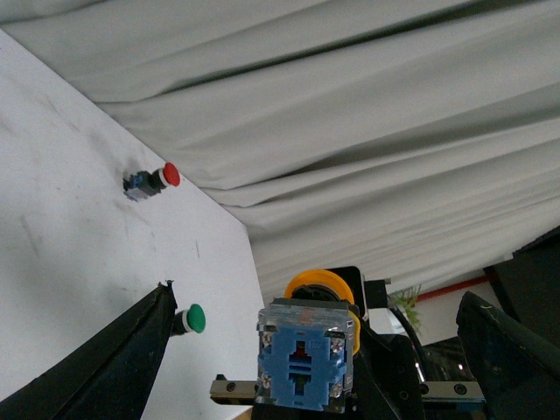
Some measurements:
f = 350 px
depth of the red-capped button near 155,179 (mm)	504
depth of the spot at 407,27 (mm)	459
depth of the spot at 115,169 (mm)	505
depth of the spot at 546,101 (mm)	714
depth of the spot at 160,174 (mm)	500
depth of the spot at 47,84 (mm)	419
